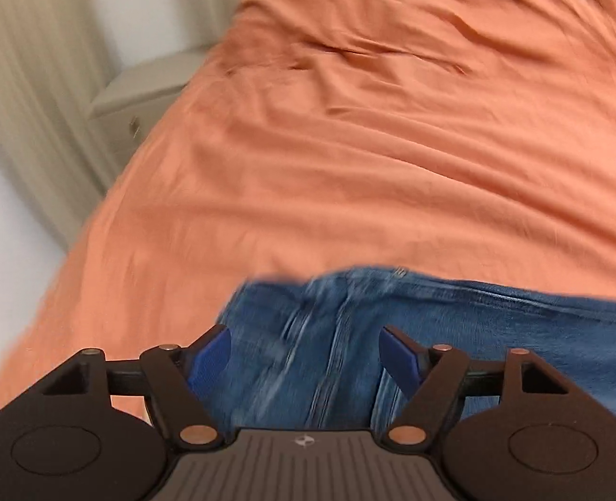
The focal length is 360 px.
Camera-to-spot at (x=182, y=220) range? In centimeters, please. No need to be exact. Tell me briefly. The camera is 37 cm from the spot at (x=182, y=220).
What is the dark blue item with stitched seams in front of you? It looks like a piece of denim clothing, probably a pair of jeans.
which is deeper the spot at (x=155, y=32) or the orange bedspread near (x=374, y=143)
Tell me briefly. The spot at (x=155, y=32) is further.
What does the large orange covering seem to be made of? Soft, wrinkled fabric
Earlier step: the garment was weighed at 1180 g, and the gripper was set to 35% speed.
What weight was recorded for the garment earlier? 1180 g
Which one's further back, the spot at (x=442, y=134) or the pale bedside cabinet near (x=135, y=104)? Tell me briefly. The pale bedside cabinet near (x=135, y=104).
Of the two, the spot at (x=164, y=68) and the spot at (x=256, y=261), which is closest to the camera? Tell me briefly. It's the spot at (x=256, y=261).
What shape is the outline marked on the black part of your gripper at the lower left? Oval
